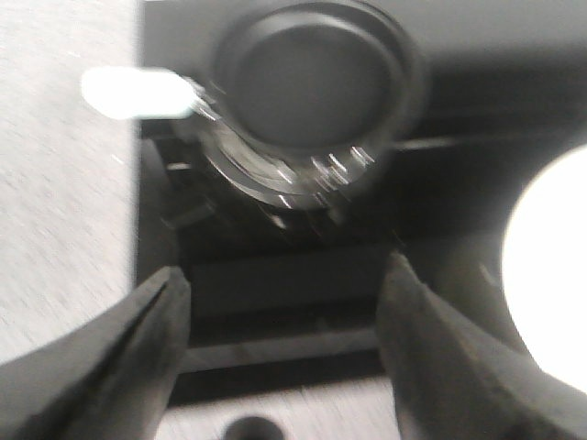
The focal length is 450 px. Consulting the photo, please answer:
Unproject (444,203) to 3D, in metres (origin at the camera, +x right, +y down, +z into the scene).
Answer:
(0.131, 0.004, 0.393)

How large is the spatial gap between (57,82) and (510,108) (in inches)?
17.17

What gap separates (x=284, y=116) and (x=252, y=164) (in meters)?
0.063

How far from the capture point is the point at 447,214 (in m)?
0.390

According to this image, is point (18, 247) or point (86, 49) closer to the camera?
point (18, 247)

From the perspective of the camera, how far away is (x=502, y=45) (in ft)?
1.536

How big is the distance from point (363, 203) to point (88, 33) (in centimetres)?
33.1

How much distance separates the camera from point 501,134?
42.2cm

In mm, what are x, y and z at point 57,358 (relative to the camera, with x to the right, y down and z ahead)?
(-34, 23, 66)

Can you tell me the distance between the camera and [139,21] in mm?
473

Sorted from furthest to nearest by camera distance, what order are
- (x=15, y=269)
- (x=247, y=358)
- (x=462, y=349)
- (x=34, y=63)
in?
(x=34, y=63)
(x=15, y=269)
(x=247, y=358)
(x=462, y=349)

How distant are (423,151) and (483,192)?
0.063 metres

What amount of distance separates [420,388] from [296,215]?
30.1cm

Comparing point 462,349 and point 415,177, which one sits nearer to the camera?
point 462,349

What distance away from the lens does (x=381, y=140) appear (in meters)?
0.330

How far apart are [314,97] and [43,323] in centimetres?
26.9

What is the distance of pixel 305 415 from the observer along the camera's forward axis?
1.064 feet

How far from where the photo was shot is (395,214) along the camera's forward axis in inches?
15.31

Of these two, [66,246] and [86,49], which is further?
[86,49]

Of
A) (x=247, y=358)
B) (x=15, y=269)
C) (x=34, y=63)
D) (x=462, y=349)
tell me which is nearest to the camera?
(x=462, y=349)

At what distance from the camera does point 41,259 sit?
364 mm

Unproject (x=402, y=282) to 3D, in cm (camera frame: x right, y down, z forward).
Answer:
(2.4, 1.8, 9.8)

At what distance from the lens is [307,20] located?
1.259 ft
